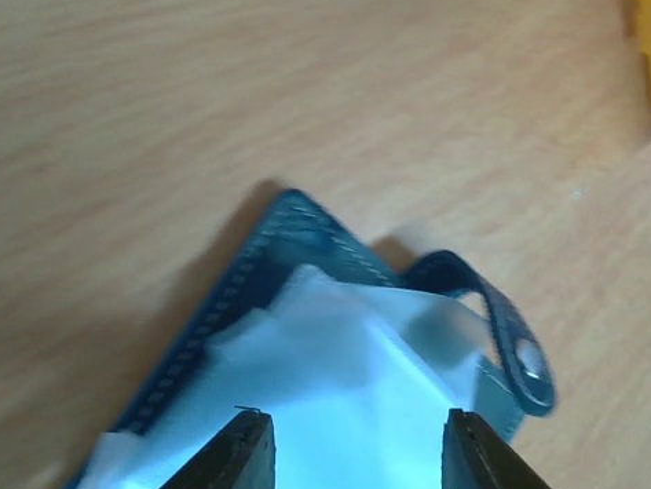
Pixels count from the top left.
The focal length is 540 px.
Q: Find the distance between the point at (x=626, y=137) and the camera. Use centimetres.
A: 19.0cm, roughly.
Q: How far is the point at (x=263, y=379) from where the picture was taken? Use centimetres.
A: Around 10.7cm.
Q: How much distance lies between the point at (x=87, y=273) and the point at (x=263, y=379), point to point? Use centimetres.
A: It's about 3.8cm.
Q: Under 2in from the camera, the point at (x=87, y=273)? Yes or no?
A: no
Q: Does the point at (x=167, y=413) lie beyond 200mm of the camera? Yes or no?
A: no
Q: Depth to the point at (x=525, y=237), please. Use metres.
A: Around 0.166m.
